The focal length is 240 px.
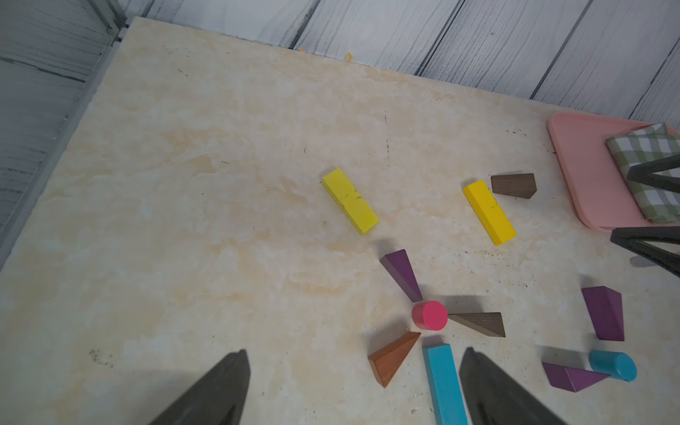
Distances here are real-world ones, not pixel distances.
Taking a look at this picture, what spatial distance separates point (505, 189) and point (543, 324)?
0.590ft

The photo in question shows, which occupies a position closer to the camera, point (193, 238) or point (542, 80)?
point (193, 238)

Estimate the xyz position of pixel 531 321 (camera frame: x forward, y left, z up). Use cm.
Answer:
(31.0, -23.9, -11.7)

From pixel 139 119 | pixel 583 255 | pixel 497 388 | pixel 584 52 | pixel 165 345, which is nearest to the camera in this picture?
pixel 497 388

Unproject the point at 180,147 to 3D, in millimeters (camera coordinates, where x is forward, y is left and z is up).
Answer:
(308, 217, 94)

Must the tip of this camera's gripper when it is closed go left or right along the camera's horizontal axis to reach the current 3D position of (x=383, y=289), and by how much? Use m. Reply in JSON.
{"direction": "right", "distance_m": 0.043}

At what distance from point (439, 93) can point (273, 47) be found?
0.954ft

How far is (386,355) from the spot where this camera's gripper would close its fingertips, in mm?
169

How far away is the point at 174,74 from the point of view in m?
0.340

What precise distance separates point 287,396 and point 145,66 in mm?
447

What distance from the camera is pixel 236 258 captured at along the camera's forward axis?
10.88 inches

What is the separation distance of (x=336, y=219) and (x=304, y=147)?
111 mm

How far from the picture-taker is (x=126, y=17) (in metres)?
0.369

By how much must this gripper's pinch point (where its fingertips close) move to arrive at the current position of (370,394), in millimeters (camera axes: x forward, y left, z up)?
(159, -23, -118)

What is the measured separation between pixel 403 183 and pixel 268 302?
23.2 cm

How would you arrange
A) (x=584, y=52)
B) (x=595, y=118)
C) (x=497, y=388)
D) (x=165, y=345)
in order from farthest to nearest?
(x=595, y=118), (x=584, y=52), (x=165, y=345), (x=497, y=388)

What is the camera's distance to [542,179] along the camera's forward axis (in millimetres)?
394

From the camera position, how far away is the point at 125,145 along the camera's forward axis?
297 mm

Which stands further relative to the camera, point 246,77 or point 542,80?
point 542,80

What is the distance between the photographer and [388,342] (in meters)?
0.274

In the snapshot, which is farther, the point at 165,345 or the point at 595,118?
the point at 595,118

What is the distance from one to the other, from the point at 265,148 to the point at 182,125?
11.2cm

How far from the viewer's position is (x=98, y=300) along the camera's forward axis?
0.242m

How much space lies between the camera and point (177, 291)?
0.838 ft

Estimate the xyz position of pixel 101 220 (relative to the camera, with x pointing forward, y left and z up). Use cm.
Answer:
(26.6, 27.6, 0.5)

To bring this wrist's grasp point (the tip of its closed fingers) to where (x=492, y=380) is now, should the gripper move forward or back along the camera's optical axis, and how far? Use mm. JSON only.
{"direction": "back", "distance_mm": 21}

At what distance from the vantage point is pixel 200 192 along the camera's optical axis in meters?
0.294
